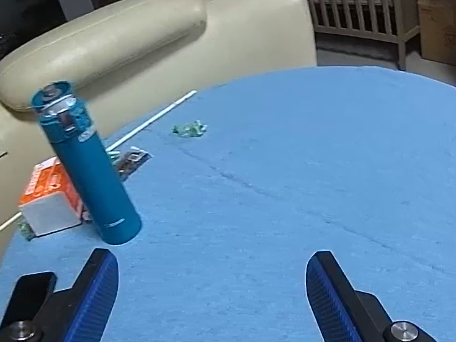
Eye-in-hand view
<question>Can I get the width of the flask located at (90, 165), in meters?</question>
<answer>0.061m</answer>
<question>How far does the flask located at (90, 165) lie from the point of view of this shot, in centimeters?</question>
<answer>46.6cm from the camera.</answer>
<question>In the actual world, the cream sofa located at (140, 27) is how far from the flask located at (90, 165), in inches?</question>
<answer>About 18.1in.</answer>
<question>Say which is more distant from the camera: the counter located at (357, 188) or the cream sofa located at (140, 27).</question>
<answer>Probably the cream sofa.</answer>
